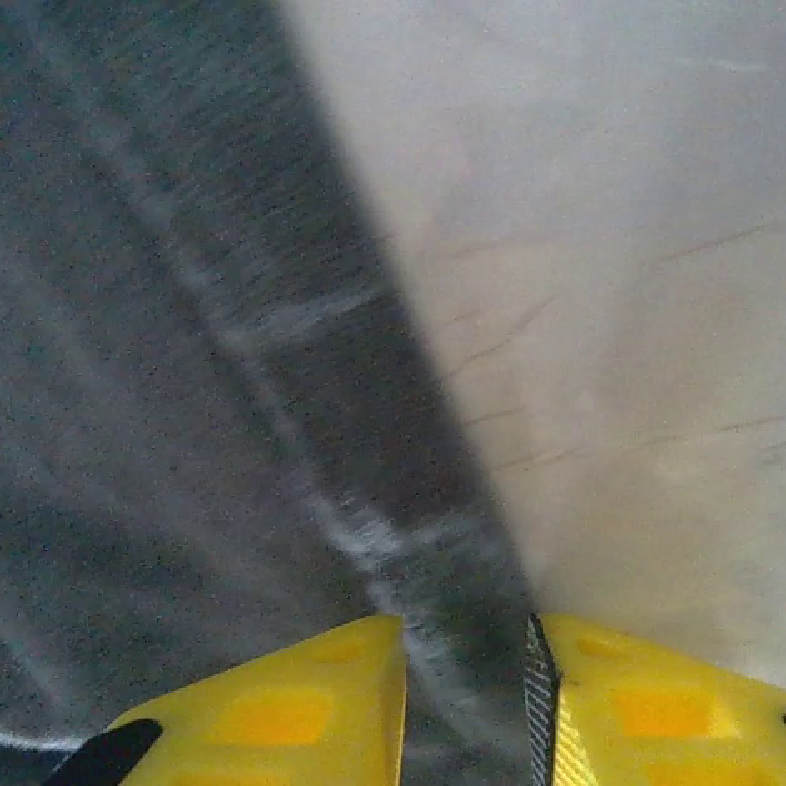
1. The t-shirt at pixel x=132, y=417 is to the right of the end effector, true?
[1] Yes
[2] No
2
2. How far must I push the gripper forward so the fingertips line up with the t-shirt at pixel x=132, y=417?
1cm
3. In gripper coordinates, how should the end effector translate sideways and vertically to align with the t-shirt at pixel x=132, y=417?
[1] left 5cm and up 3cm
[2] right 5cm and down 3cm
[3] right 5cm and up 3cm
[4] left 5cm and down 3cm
1
